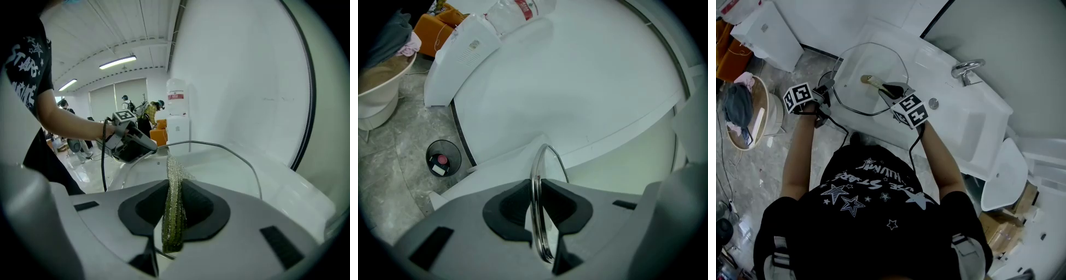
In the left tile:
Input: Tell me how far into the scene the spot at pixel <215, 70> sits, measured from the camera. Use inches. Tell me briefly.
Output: Around 16.9 inches.
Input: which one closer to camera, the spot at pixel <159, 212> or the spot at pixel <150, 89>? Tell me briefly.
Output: The spot at pixel <159, 212> is the nearer one.
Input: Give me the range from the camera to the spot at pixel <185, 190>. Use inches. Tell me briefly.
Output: Its depth is about 3.4 inches.
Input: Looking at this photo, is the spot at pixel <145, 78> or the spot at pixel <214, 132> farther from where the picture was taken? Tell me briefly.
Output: Probably the spot at pixel <145, 78>.
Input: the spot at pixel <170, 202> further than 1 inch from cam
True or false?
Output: true
